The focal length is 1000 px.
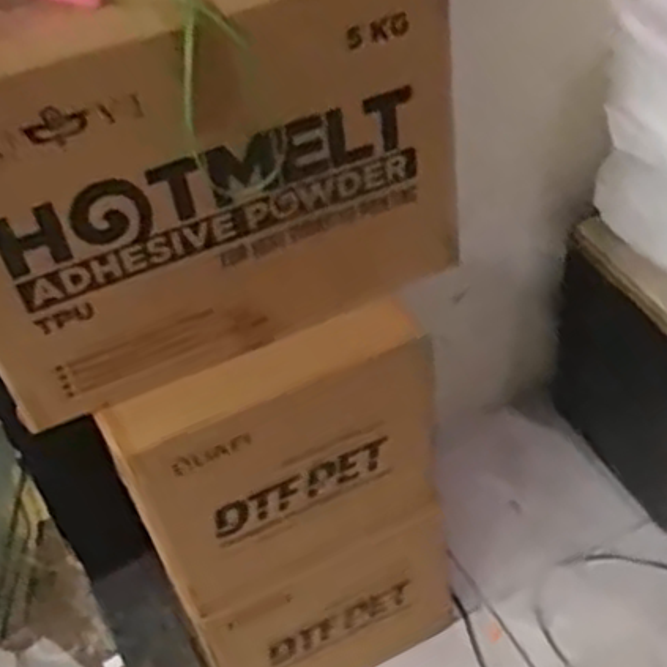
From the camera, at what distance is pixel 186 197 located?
1015 millimetres

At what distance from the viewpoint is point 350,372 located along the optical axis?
114.2 cm

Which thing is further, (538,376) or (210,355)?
(538,376)

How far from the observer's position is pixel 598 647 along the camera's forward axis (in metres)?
1.528

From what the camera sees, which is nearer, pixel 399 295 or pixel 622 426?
pixel 399 295

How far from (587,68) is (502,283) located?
1.182 ft

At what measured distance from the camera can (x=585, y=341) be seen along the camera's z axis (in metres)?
1.656

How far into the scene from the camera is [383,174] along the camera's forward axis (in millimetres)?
1114

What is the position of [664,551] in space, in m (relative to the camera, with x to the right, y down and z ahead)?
(0.552, 0.359, 1.583)

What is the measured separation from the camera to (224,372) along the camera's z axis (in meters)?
1.173

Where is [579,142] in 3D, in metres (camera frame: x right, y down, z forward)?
(0.401, -0.306, 1.650)

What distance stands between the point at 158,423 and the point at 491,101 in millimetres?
737

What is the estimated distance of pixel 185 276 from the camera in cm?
108.4

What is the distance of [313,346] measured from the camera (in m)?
1.209

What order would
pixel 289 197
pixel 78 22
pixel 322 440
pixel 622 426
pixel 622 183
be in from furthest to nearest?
1. pixel 622 426
2. pixel 622 183
3. pixel 322 440
4. pixel 289 197
5. pixel 78 22

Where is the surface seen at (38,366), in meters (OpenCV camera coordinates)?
(-0.292, 0.039, 1.065)

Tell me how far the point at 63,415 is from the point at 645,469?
3.093 feet

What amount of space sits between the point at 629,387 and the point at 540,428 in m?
0.192

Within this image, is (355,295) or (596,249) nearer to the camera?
(355,295)

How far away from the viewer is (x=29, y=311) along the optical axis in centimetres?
102.7

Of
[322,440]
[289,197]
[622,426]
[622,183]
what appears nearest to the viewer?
[289,197]

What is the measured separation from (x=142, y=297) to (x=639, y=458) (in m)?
0.902

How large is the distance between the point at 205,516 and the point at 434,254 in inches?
16.14
